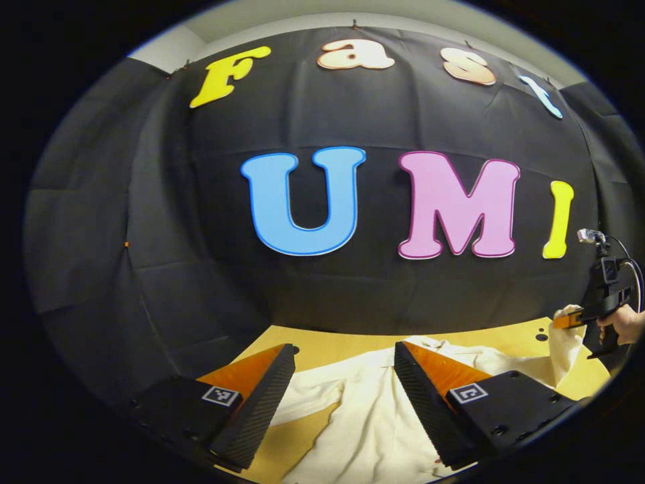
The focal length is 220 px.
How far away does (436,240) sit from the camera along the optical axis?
48.8 cm

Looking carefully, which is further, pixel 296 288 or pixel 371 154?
pixel 296 288

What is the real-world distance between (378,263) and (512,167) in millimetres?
507

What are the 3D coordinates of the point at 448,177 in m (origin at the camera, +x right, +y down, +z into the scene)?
(0.305, -0.185, 0.441)

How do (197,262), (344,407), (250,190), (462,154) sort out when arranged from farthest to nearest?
(197,262)
(250,190)
(462,154)
(344,407)

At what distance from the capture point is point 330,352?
0.547 m

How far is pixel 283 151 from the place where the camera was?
1.683ft

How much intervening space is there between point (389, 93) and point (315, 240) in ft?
1.648

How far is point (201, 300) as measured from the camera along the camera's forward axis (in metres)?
0.672

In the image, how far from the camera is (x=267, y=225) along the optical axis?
1.846 feet

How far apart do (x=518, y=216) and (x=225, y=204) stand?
0.854 metres

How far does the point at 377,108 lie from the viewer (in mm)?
444

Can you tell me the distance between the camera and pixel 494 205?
0.424m

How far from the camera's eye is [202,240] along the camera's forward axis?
652mm

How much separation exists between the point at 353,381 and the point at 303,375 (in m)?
0.122

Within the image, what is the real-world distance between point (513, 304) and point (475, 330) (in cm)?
16.8

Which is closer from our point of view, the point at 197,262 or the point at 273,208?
the point at 273,208

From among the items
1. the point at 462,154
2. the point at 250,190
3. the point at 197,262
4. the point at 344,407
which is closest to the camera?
the point at 344,407

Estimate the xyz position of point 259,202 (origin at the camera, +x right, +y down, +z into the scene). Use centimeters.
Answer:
(-16.9, -11.9, 55.0)

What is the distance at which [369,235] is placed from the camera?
529mm

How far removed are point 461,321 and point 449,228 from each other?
350 millimetres

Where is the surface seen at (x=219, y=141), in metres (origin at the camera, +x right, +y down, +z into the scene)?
(-0.326, -0.350, 0.544)

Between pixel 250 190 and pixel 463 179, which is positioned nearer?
pixel 463 179
